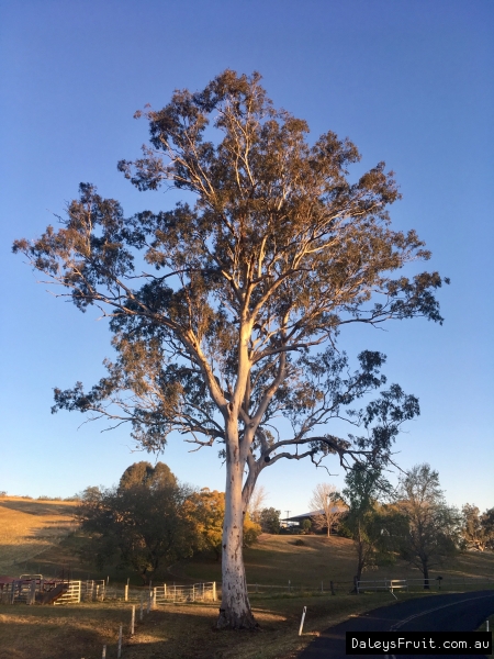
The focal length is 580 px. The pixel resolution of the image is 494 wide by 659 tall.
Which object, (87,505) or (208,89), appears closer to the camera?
(208,89)

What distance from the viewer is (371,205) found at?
2280 centimetres

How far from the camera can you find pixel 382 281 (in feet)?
76.0

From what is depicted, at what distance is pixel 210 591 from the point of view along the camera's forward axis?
32.8 metres

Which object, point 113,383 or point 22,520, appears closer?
point 113,383

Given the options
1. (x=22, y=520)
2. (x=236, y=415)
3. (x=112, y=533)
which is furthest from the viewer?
(x=22, y=520)

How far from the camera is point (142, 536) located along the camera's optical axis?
44.1 metres

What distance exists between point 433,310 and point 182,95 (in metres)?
12.9

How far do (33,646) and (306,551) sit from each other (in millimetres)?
52977

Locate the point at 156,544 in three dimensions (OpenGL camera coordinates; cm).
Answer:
(-695, -1646, -4447)

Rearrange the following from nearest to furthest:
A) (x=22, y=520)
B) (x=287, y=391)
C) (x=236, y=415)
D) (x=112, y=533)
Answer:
(x=236, y=415), (x=287, y=391), (x=112, y=533), (x=22, y=520)

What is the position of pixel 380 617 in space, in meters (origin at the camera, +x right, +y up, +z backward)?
(5.09, -11.01, -22.14)

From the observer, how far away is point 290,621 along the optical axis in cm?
2172

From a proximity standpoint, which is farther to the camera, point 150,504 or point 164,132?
point 150,504

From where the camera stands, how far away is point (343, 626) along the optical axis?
1905 centimetres

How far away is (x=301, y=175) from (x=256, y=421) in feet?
30.6

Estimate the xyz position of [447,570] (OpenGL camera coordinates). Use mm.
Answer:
(21635, -26021, -62594)

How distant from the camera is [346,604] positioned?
2869cm

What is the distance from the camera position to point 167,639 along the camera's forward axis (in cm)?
1800

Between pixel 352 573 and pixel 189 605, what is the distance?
34.1 meters

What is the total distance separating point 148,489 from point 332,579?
19.0 meters

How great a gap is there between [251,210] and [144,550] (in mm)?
31824

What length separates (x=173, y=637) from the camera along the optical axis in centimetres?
1822
